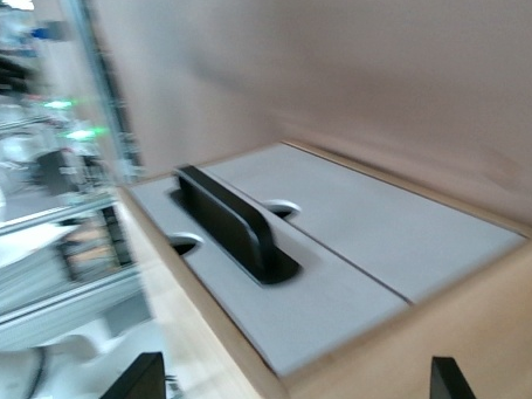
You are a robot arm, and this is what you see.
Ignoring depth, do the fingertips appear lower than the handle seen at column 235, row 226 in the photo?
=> Yes.
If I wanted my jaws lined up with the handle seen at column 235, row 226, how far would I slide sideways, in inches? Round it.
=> Looks like 2 inches to the left.
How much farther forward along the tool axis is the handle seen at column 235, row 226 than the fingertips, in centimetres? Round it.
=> Around 13 centimetres to go.
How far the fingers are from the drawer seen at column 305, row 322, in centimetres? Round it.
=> Looks like 6 centimetres.
